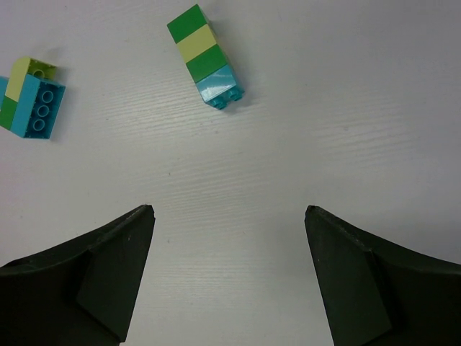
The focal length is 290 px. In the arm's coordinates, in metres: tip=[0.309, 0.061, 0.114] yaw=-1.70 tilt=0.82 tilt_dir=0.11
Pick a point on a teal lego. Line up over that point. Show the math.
Teal lego: at (40, 97)
Going straight down, the gripper lands at: (261, 186)
Offset right in the image ~ -0.221 m
Offset up in the image ~ 0.089 m
Image right, in the arm's axes = (cos(yaw), sin(yaw)) = (cos(-1.70), sin(-1.70)) = (-0.129, -0.992)
Image up, in the arm's axes = (-sin(yaw), cos(yaw)) = (0.992, -0.129)
Move = offset right * image right + offset up * image up = -0.221 * (-0.129, -0.992) + 0.089 * (0.992, -0.129) = (0.117, 0.208) m
Goal = tip + move = (0.309, 0.061) + (0.117, 0.208) = (0.426, 0.269) m
Distance to move = sqrt(0.117**2 + 0.208**2) = 0.239 m
Already lined up (within 0.02 m)? 0.239 >= 0.02, so no
